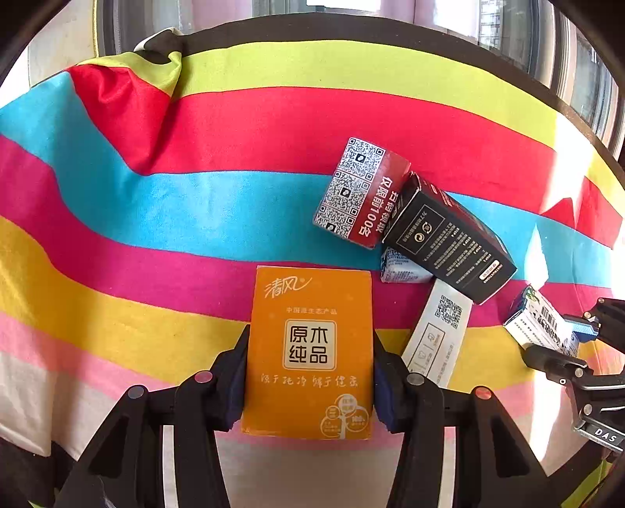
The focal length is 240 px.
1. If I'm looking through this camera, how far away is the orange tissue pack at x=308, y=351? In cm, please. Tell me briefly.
Approximately 9.0 centimeters.
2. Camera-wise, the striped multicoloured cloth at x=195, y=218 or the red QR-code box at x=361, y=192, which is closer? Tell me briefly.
The nearer one is the red QR-code box.
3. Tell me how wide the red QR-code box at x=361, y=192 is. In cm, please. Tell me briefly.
3.6 centimeters
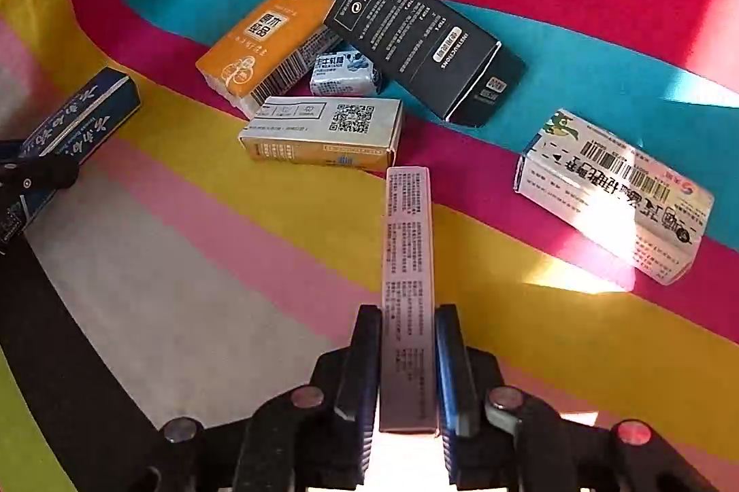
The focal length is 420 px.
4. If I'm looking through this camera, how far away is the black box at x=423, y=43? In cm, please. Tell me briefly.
Approximately 15.8 centimeters.
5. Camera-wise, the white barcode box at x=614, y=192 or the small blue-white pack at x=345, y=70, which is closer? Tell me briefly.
The nearer one is the white barcode box.
